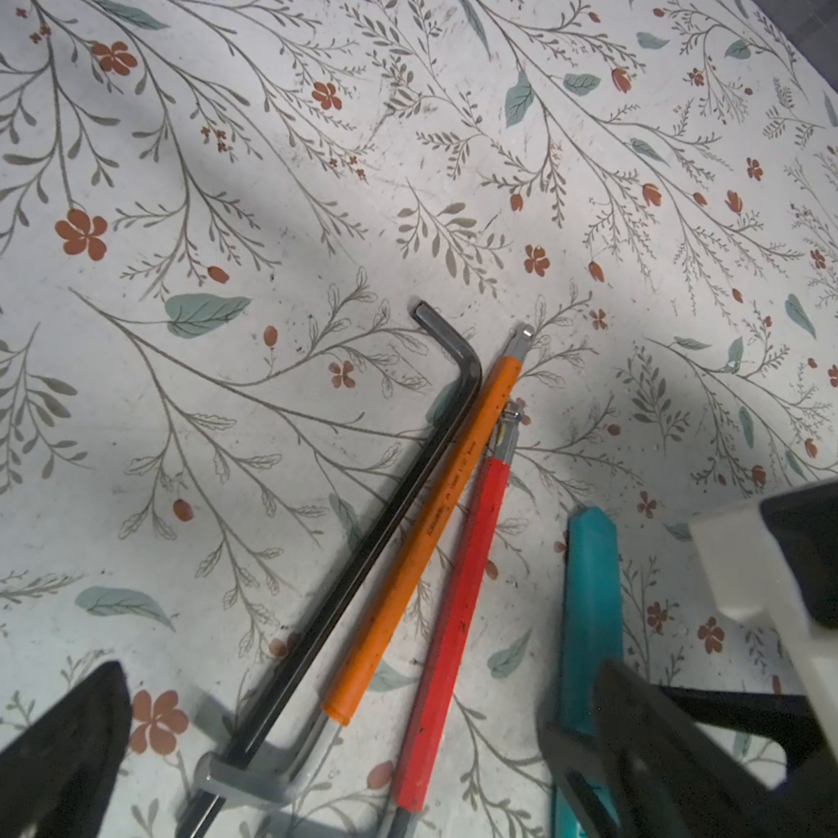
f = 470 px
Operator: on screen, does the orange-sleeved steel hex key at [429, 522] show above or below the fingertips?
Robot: In the shot, the orange-sleeved steel hex key at [429, 522] is above the fingertips.
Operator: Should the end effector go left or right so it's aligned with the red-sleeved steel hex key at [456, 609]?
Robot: Going by the photo, right.
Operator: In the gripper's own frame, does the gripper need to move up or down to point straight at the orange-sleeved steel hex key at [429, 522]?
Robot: The gripper should go down.
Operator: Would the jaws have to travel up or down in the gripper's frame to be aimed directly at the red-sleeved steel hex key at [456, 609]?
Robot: Move down.
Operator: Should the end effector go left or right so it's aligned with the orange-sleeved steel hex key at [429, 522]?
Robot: Going by the photo, right.
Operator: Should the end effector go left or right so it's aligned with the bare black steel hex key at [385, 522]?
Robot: Going by the photo, right.
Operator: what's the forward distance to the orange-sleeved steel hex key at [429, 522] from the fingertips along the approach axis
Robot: 9.1 cm along the approach axis.
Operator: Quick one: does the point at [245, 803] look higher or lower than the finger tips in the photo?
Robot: The point at [245, 803] is lower in the photo.
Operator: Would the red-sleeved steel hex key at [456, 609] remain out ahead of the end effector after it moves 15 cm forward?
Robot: no
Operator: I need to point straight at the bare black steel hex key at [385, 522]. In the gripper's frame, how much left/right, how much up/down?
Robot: You'd move 1.2 cm right and 3.1 cm down.
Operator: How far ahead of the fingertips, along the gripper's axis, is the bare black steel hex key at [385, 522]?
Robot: That'd be 8.9 cm.
